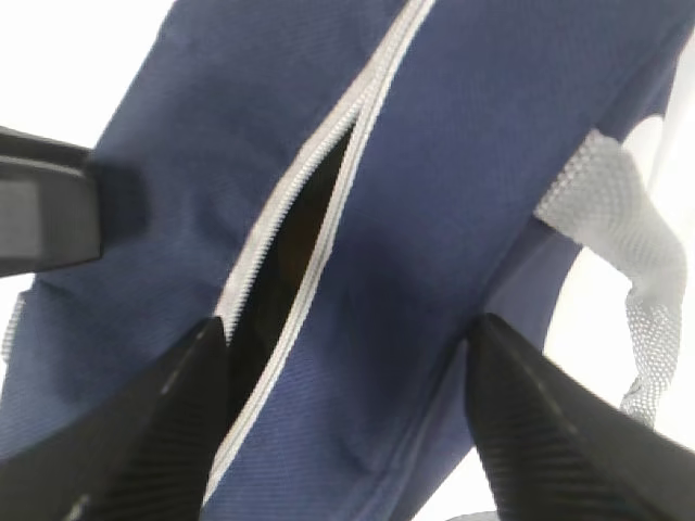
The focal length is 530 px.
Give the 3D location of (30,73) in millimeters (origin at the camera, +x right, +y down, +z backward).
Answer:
(-253, -133, -426)

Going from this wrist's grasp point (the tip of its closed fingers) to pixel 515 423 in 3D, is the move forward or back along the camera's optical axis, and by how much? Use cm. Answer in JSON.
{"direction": "back", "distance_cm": 3.0}

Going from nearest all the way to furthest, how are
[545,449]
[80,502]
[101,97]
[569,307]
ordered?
[80,502] → [545,449] → [569,307] → [101,97]

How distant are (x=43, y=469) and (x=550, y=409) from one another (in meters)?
0.07

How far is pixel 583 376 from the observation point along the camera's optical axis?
0.29m

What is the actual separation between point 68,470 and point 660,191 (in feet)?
0.97

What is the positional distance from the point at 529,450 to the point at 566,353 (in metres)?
0.23

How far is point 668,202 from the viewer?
0.913ft

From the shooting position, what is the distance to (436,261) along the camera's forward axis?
0.380 feet

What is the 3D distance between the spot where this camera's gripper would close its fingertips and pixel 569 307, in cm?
21.4

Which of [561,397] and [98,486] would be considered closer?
[98,486]

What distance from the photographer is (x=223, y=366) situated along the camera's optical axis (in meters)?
0.11

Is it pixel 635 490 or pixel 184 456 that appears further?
pixel 184 456

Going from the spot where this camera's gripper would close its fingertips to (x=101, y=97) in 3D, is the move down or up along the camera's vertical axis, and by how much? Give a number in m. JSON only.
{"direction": "up", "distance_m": 0.133}

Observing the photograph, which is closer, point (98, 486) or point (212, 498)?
point (98, 486)

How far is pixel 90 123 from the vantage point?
408 millimetres

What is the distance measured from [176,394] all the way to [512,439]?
0.06 metres

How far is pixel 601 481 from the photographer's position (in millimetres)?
63

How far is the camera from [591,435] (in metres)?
0.07

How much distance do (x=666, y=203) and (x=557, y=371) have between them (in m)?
0.23

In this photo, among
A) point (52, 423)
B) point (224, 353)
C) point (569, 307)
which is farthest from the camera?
point (569, 307)

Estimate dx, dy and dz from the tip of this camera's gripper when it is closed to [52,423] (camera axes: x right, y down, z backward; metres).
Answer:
(-0.083, 0.026, -0.031)

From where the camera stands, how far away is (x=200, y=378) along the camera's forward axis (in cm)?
9.9

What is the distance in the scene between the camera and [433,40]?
0.364ft

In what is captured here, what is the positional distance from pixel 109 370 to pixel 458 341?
3.81 inches

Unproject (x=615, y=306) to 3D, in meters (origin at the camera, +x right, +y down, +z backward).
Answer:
(0.142, 0.035, -0.288)

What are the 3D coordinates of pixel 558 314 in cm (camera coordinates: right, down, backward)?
(11.6, 4.1, -29.9)
